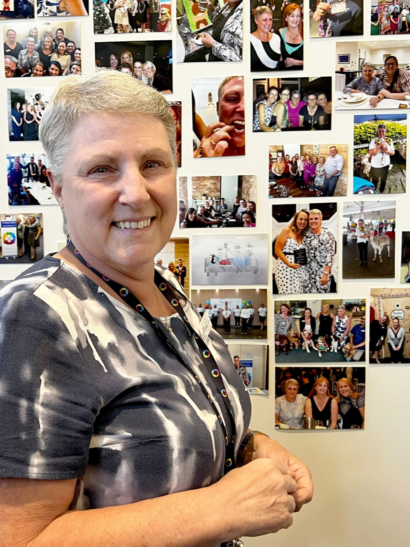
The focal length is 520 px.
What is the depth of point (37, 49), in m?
1.24
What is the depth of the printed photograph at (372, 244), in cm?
127.5
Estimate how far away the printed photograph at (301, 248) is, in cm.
128.0
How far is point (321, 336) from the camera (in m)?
1.30
